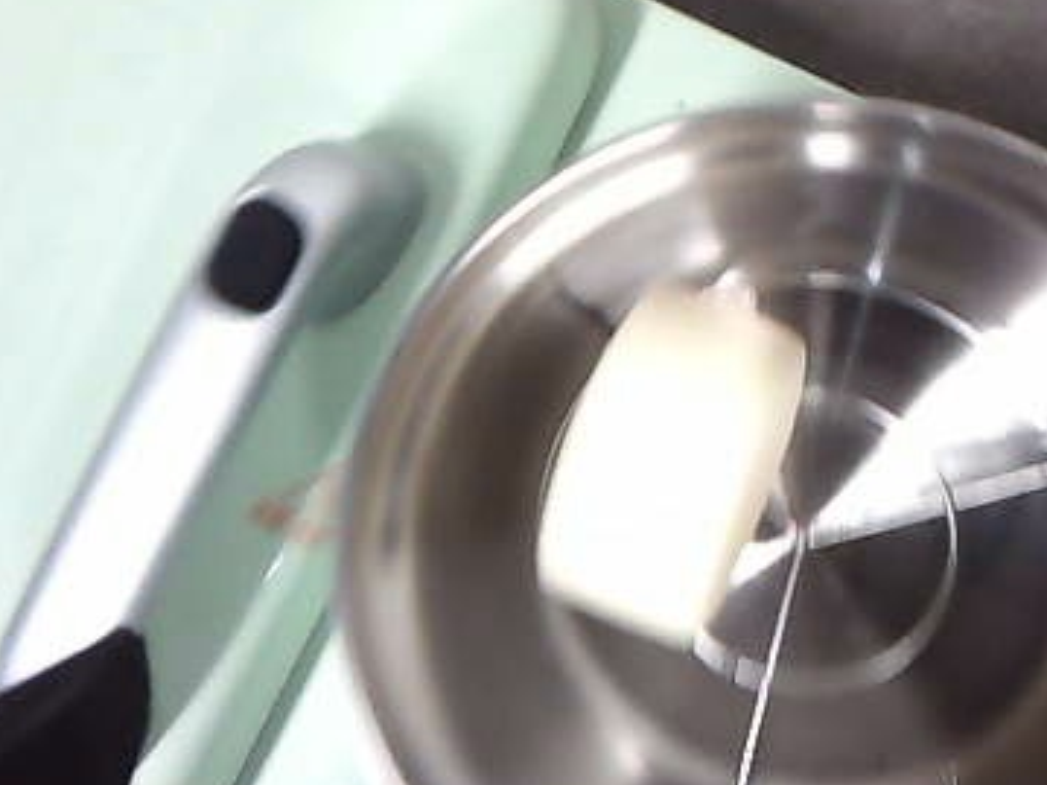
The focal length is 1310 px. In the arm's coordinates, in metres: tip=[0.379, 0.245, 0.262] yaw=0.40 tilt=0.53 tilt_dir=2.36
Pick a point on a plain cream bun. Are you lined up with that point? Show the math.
Plain cream bun: at (657, 456)
Spot straight below the gripper: (768, 579)
Offset right in the image: about -0.014 m
Offset up in the image: about 0.023 m
Image right, in the arm's axes = (cos(yaw), sin(yaw)) = (cos(0.40), sin(0.40)) = (0.921, 0.389)
Image up, in the arm's axes = (-sin(yaw), cos(yaw)) = (-0.389, 0.921)
Move = offset right * image right + offset up * image up = -0.014 * (0.921, 0.389) + 0.023 * (-0.389, 0.921) = (-0.022, 0.016) m
New position = tip + move = (0.379, 0.245) + (-0.022, 0.016) = (0.357, 0.261) m
Length of the move = sqrt((-0.022)^2 + 0.016^2) = 0.027 m
Lined up (within 0.02 m)? 0.027 >= 0.02, so no
